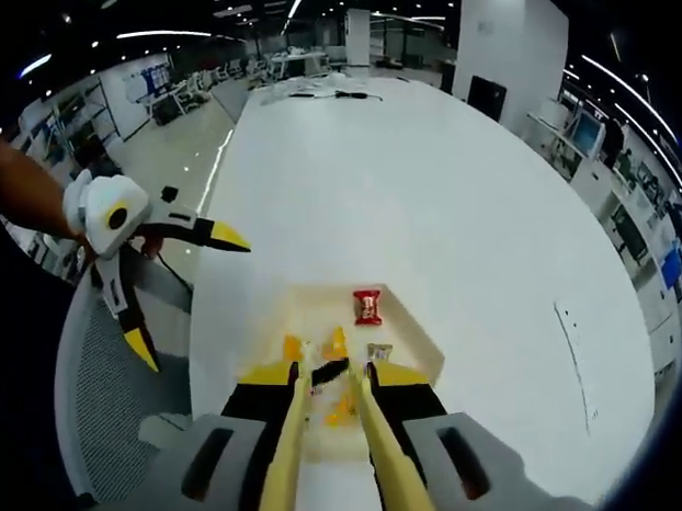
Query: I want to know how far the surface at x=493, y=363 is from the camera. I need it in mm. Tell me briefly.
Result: 232 mm, roughly.
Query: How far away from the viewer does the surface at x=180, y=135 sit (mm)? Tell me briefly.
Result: 2980 mm.
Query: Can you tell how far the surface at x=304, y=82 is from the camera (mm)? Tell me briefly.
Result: Close to 1016 mm.
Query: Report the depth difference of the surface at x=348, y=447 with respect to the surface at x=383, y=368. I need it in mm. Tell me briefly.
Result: Around 85 mm, I think.
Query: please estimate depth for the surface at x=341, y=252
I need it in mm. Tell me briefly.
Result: 340 mm from the camera.
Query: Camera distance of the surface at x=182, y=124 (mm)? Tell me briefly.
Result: 3371 mm.
